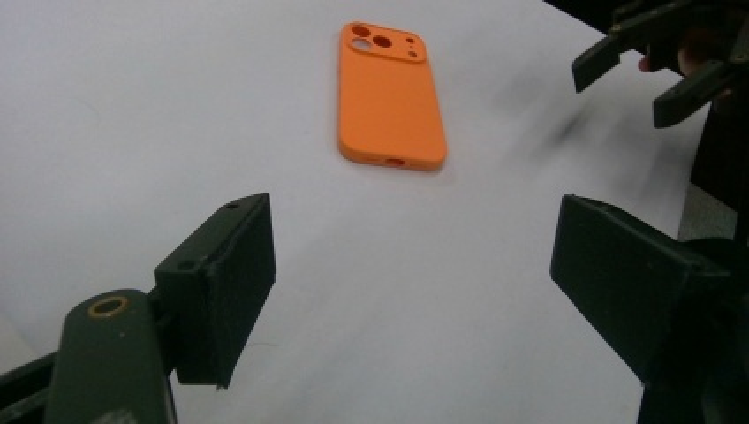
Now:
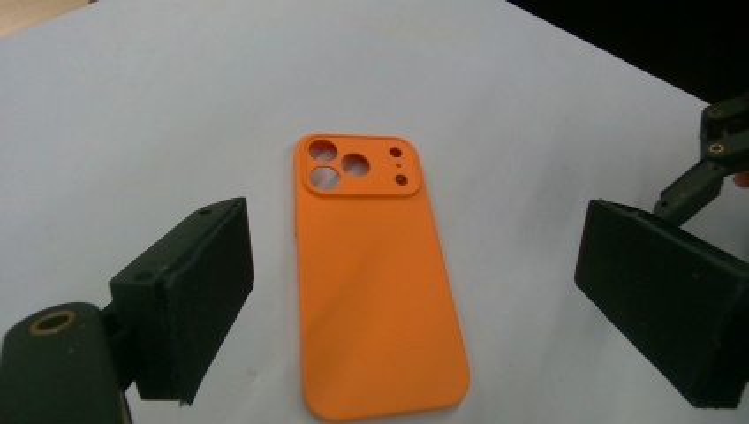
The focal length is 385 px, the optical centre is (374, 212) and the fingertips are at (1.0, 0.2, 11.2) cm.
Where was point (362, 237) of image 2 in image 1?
[383, 76]
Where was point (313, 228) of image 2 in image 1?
[351, 66]
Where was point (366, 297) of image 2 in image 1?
[383, 103]
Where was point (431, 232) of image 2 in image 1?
[430, 83]
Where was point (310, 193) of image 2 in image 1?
[350, 49]
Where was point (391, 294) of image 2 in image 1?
[400, 105]
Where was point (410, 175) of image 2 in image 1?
[419, 53]
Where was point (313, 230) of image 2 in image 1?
[351, 67]
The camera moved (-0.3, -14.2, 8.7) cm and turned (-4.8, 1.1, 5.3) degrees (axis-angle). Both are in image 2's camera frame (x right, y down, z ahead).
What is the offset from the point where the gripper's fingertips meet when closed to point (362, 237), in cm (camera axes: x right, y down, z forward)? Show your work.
Match in image 1: (383, 76)
Lens distortion: small
Without the rotation = (383, 76) rotated by (4.8, -1.1, -5.3) degrees = (361, 39)
Disparity in y = 39 - 237 = -198 px
Pixels from centre = 39 - 212 = -173 px
Depth = (focal length * move down - pixels from centre * move ahead) / disparity = (385 * (-14.2) - (-173) * 8.7) / (-198) = (-5467 - (-1505.1)) / (-198) = -3961.9 / (-198) = 20.0 cm
Right of the camera = (x - centre x) * depth / focal length = (362 - 374) * 20.0 / 385 = -0.6 cm
Down from the camera = (y - centre y) * depth / focal length = (237 - 212) * 20.0 / 385 = 1.3 cm
Offset = (right, down, depth) - fingertips = (-0.6, 1.3, 20.0) - (1.0, 0.2, 11.2) = (-1.6, 1.1, 8.8) cm
Would closing now pinch that exact spot? no
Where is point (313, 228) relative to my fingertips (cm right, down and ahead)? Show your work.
Match in image 1: (351, 66)
Lens distortion: small
Without the rotation = (351, 66) rotated by (4.8, -1.1, -5.3) degrees = (327, 31)
Disparity in y = 31 - 228 = -197 px
Pixels from centre = 31 - 212 = -181 px
Depth = (focal length * move down - pixels from centre * move ahead) / disparity = (385 * (-14.2) - (-181) * 8.7) / (-197) = (-5467 - (-1574.7)) / (-197) = -3892.3 / (-197) = 19.8 cm
Right of the camera = (x - centre x) * depth / focal length = (313 - 374) * 19.8 / 385 = -3.1 cm
Down from the camera = (y - centre y) * depth / focal length = (228 - 212) * 19.8 / 385 = 0.8 cm
Offset = (right, down, depth) - fingertips = (-3.1, 0.8, 19.8) - (1.0, 0.2, 11.2) = (-4.1, 0.6, 8.6) cm
Would closing now pinch that exact spot? no
